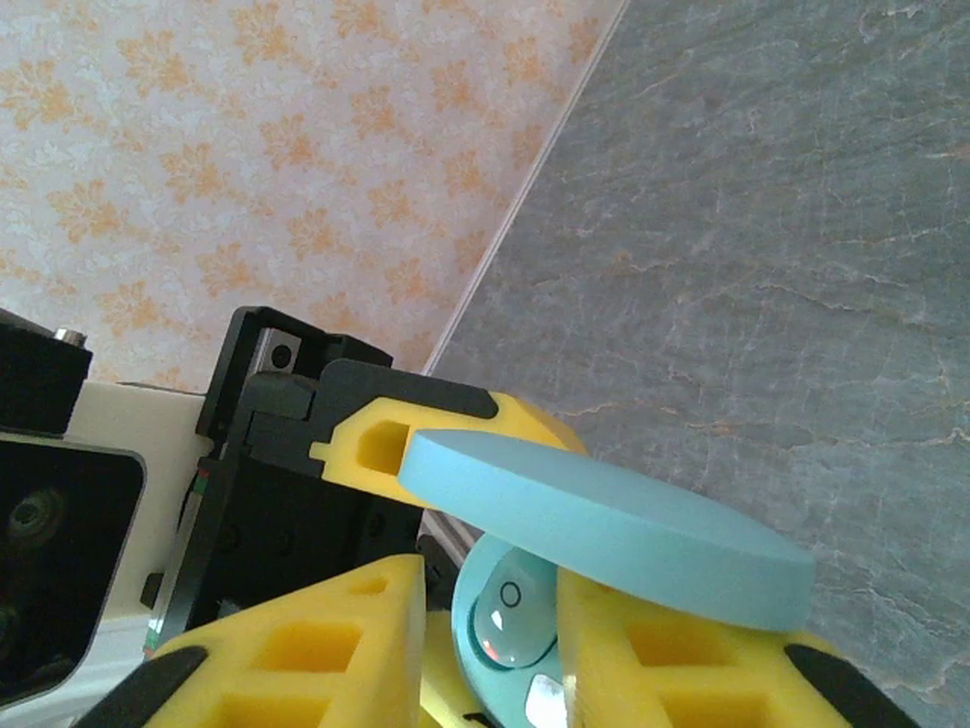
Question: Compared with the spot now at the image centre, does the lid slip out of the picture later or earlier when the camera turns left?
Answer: earlier

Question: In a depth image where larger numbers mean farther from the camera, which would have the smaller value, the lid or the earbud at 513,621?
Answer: the lid

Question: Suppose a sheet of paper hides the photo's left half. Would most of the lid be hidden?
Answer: no

